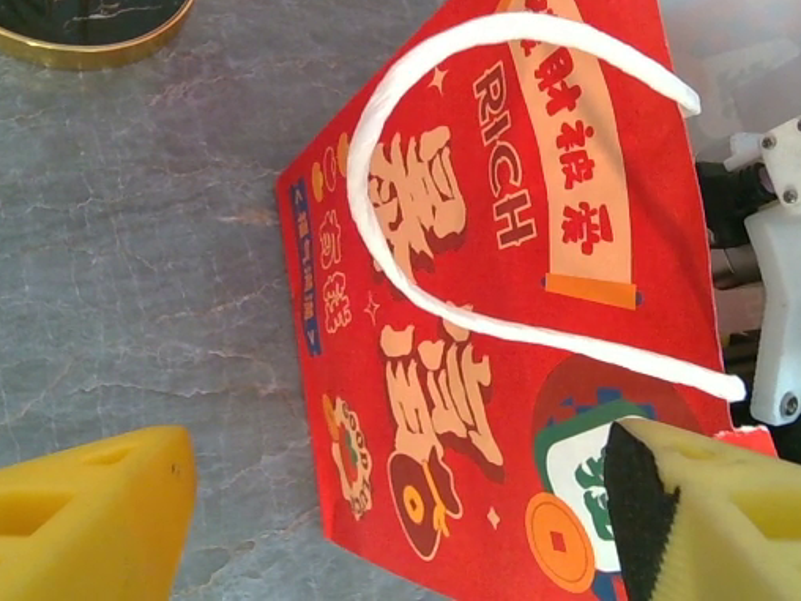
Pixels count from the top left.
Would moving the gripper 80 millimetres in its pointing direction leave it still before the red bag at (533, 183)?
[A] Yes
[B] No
A

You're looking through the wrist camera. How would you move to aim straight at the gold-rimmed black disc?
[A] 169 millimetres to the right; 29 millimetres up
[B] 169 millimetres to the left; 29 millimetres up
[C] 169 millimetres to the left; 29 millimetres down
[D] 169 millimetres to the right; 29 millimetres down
B

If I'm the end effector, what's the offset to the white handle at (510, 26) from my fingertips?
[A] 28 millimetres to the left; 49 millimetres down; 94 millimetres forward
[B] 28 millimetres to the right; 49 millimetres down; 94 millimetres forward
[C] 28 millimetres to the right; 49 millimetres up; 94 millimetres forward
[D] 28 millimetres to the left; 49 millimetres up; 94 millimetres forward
C

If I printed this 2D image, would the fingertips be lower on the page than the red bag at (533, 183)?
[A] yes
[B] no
A

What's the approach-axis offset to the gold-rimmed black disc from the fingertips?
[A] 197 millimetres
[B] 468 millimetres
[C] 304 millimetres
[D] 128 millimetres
C

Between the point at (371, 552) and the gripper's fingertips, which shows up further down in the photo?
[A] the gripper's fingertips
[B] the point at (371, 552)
B

